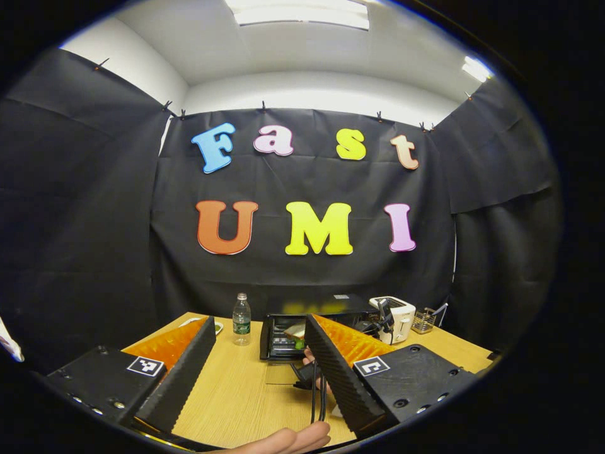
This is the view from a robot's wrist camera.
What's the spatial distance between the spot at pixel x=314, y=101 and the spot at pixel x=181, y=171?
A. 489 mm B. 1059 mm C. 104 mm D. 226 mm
B
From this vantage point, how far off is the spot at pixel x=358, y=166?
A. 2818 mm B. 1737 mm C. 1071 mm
C
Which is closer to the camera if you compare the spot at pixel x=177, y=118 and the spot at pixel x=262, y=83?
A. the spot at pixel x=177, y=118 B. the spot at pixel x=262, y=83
A
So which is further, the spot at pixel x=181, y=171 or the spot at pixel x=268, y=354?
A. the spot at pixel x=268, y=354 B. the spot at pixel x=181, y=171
B
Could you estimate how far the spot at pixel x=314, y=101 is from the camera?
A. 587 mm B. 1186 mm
B
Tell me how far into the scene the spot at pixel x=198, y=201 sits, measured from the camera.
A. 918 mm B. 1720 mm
A
